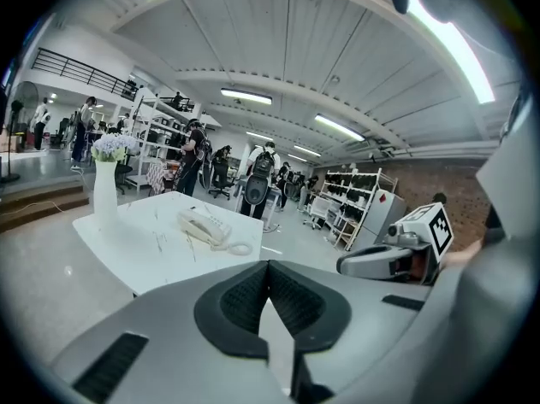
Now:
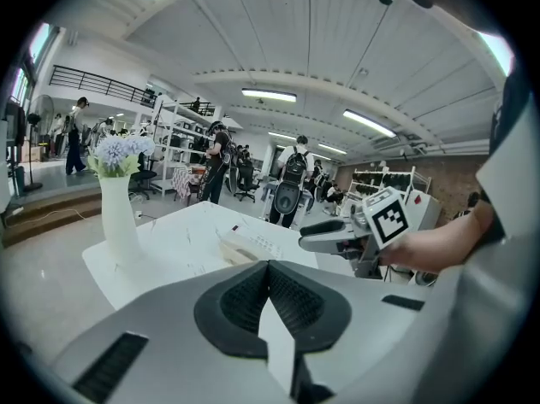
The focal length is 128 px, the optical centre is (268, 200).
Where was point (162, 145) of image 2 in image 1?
[139, 140]
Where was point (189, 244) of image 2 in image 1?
[156, 220]
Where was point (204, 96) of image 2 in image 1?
[185, 92]
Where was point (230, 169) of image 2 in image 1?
[203, 165]
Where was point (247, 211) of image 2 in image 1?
[219, 204]
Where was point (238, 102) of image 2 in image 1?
[217, 100]
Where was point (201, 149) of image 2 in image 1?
[178, 146]
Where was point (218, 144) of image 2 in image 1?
[193, 141]
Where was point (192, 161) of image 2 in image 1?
[169, 157]
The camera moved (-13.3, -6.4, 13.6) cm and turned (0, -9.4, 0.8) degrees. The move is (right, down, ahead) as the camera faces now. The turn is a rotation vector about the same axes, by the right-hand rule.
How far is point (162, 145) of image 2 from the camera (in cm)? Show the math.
Same point in image 1: (139, 140)
Lens distortion: too large to triangulate
Estimated depth ~ 198.9 cm
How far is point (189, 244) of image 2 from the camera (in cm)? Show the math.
Same point in image 1: (156, 220)
Lens distortion: too large to triangulate
Estimated depth ~ 40.4 cm
